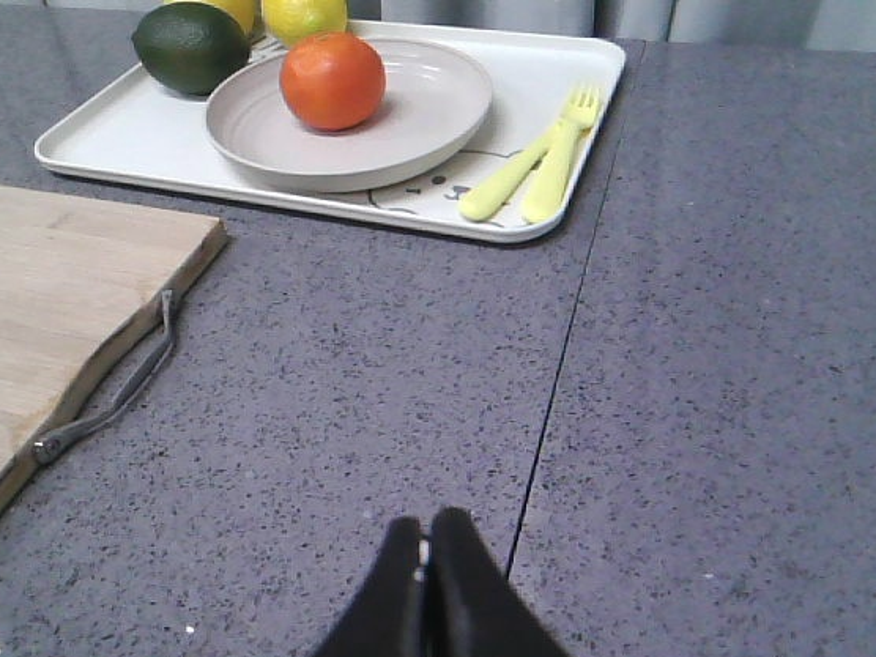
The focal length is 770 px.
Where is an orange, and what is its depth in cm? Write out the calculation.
Position in the image: (331, 79)
Endpoints: (279, 81), (385, 81)
Size in pixels = 385 − 279 = 106 px
Actual size ≈ 7.1 cm
Distance from the camera = focal length × actual size ÷ size in pixels = 770 × 7.1 ÷ 106 = 51.6 cm
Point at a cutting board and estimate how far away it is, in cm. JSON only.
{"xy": [44, 282], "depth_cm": 42.9}
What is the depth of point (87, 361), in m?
0.38
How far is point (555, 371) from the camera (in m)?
0.38
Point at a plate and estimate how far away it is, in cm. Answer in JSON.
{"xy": [437, 101], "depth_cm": 57.9}
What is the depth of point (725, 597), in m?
0.29
